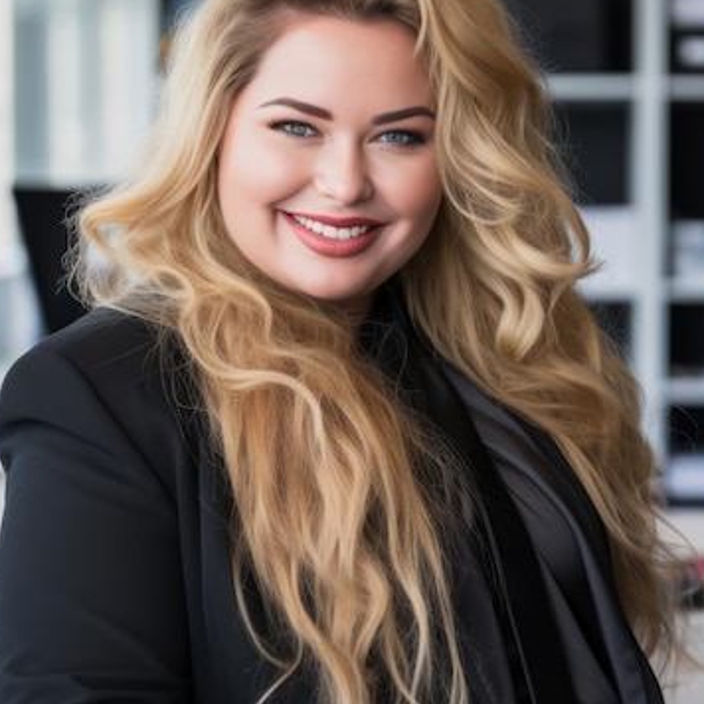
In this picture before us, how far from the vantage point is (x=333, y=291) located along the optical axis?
1378 millimetres

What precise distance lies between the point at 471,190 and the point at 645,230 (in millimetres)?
3442

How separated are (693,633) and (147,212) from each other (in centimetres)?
100

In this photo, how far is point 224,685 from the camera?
4.02 feet

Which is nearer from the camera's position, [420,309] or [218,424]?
[218,424]

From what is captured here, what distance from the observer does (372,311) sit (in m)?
1.55

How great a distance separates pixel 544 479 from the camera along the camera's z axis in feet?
4.67

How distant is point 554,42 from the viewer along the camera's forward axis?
15.5 ft

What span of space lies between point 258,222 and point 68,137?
1050 cm

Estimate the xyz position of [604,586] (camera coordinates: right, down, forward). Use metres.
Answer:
(0.21, 0.20, 1.38)

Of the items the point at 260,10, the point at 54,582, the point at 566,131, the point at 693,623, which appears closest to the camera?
the point at 54,582

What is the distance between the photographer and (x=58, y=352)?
1.25 meters

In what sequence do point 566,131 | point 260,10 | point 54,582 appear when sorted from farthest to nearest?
point 566,131 > point 260,10 > point 54,582

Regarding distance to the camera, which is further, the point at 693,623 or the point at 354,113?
the point at 693,623

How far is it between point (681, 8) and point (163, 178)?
12.2ft

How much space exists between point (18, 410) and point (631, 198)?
13.2 ft

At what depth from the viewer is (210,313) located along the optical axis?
134cm

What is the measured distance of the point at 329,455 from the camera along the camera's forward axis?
129 cm

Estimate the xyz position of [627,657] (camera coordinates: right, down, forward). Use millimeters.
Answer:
(231, 256, 1365)

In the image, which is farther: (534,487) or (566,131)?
(566,131)

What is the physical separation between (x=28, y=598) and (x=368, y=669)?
0.89 ft

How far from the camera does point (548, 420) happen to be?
1.51 metres

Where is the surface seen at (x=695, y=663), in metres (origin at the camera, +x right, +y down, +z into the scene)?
(0.36, 0.33, 1.72)
